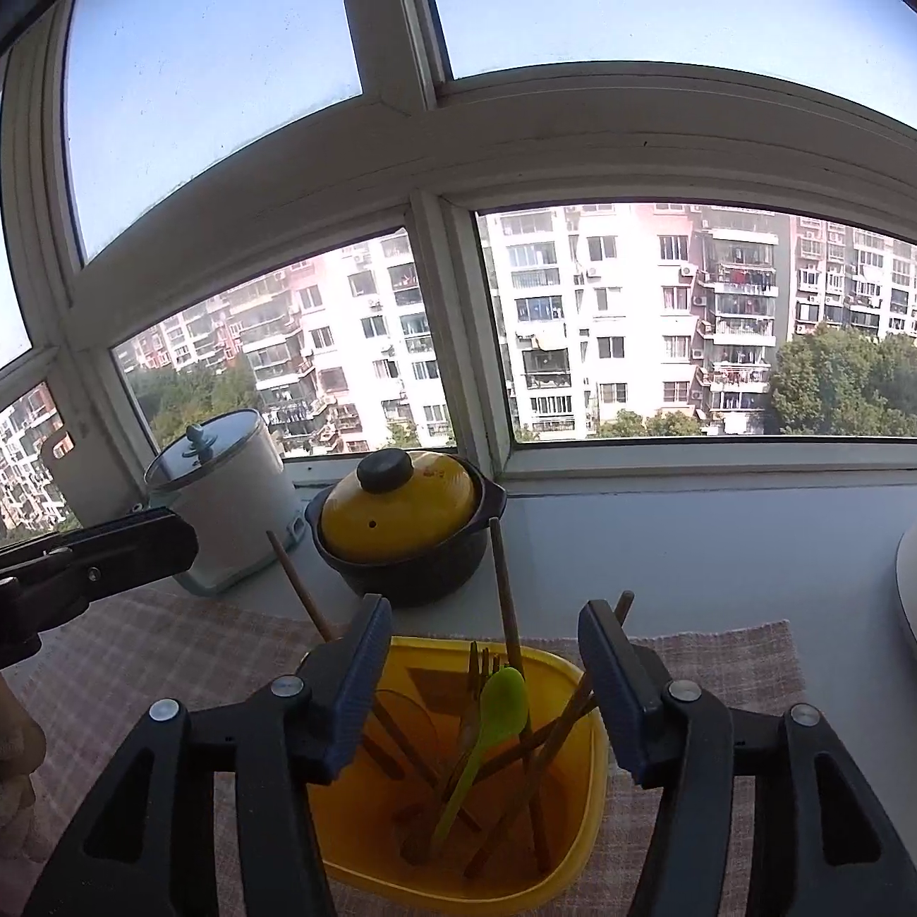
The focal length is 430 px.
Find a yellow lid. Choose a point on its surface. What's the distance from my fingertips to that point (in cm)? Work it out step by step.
Where the fingertips would meet: at (484, 610), depth: about 12.9 cm
Yellow lid: at (403, 501), depth: about 36.0 cm
Forward = object depth - fingertip depth = 36.0 - 12.9 = 23.1 cm
Right of the fingertips: about -6.5 cm
Down from the fingertips: about -2.8 cm
Straight-line distance = sqrt(forward^2 + right^2 + down^2) = sqrt(23.1^2 + (-6.5)^2 + (-2.8)^2) = 24.2 cm
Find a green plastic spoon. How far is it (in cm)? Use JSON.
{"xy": [505, 692], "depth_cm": 15.6}
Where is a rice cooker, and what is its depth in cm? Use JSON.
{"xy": [223, 475], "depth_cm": 39.8}
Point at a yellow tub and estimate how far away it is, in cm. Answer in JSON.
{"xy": [360, 839], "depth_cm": 17.9}
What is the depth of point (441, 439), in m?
0.56
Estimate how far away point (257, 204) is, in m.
0.34
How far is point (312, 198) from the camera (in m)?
0.33
